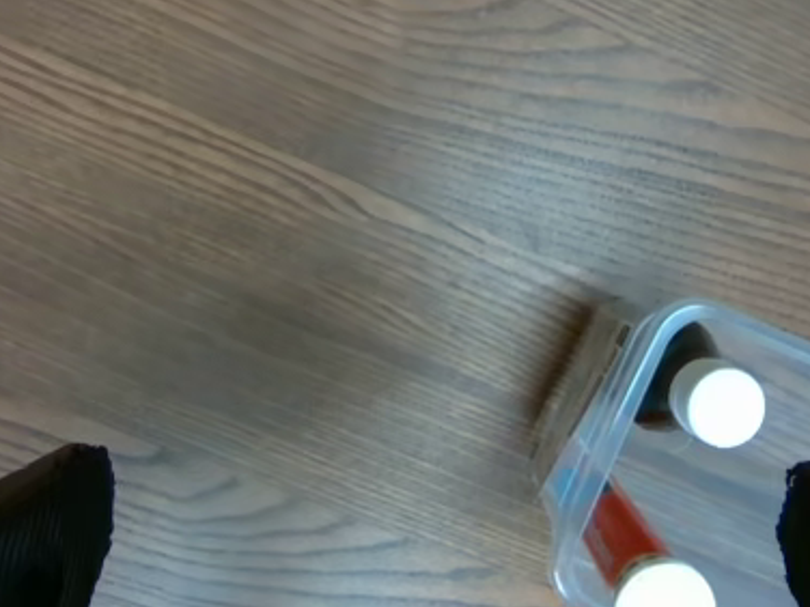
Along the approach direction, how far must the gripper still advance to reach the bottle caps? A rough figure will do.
13 cm.
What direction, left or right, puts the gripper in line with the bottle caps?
Right.
